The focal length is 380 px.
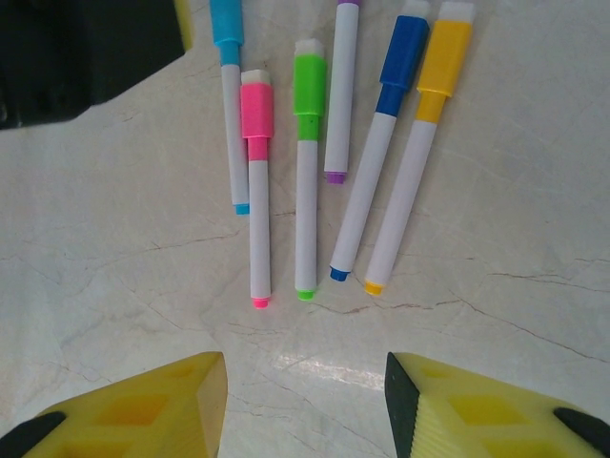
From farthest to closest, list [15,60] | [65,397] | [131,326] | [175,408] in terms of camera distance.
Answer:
[65,397], [131,326], [15,60], [175,408]

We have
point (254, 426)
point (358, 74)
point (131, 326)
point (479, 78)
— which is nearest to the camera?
point (479, 78)

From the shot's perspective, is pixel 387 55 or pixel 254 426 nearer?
pixel 387 55

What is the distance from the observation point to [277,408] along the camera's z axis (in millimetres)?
198

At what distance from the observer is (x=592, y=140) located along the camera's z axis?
0.410 feet

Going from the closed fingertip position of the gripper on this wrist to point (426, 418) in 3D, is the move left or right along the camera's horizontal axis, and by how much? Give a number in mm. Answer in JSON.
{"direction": "right", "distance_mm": 20}

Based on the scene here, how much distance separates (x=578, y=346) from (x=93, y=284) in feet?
0.90

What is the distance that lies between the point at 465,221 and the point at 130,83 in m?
0.13

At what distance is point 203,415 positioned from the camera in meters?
0.07

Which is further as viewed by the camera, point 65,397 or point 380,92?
point 65,397

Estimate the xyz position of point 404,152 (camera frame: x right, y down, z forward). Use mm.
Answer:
(41, -31, 148)

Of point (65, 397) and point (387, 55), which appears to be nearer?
point (387, 55)

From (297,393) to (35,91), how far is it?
167 mm

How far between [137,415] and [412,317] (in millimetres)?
119

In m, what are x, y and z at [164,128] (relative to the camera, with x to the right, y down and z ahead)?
(-0.078, -0.058, 0.213)

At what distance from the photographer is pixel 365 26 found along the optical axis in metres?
0.15

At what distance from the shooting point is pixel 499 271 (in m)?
0.14

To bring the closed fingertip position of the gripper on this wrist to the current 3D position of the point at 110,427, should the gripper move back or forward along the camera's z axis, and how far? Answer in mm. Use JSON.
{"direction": "back", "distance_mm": 34}

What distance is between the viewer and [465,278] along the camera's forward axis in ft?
0.49

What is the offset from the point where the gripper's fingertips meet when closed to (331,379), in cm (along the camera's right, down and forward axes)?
(1.3, 3.7, 8.9)

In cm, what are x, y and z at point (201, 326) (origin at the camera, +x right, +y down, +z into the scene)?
(-5.7, 5.6, 21.7)

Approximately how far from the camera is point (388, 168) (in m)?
0.16

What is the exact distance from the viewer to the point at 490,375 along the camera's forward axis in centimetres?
14.8

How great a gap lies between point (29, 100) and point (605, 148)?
0.570ft

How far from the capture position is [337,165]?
0.521 ft

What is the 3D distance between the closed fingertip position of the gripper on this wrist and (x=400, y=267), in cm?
8.1

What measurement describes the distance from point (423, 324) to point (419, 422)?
0.10m
